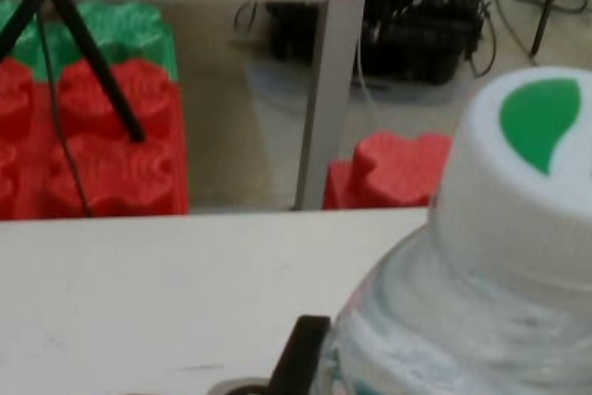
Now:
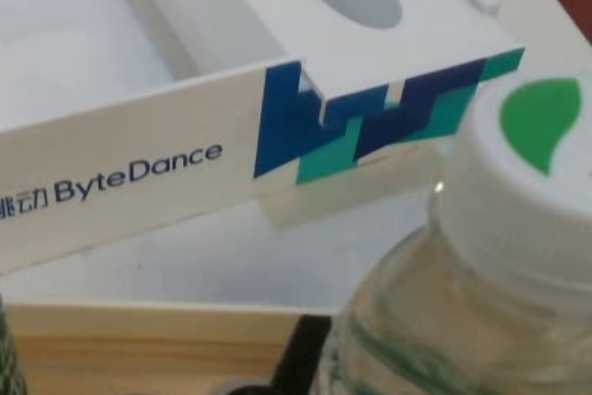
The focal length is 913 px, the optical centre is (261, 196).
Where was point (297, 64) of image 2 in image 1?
out of view
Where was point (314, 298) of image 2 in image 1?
out of view
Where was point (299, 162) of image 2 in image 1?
out of view
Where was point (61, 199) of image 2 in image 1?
out of view
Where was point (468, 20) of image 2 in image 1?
out of view
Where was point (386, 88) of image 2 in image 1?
out of view
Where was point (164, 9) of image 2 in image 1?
out of view
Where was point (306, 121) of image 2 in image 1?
out of view
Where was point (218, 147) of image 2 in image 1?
out of view
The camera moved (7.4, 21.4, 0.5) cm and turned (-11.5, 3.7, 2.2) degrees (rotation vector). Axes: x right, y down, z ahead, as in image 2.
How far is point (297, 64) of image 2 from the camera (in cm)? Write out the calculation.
In image 1: out of view, so can't triangulate
Depth by eye ≈ 37.9 cm
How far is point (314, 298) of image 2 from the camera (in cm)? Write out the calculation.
In image 1: out of view, so can't triangulate
Depth by eye ≈ 39.5 cm
